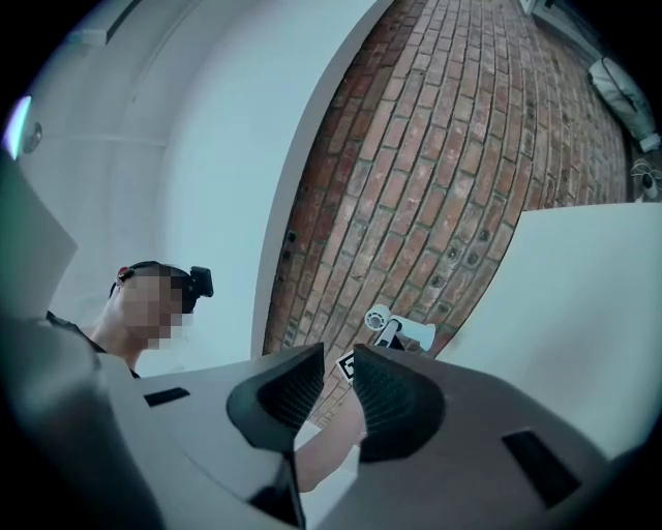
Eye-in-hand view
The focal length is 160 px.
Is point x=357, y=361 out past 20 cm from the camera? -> No.
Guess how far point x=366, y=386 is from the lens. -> 8.3 cm.
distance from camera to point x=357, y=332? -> 53.3 cm.
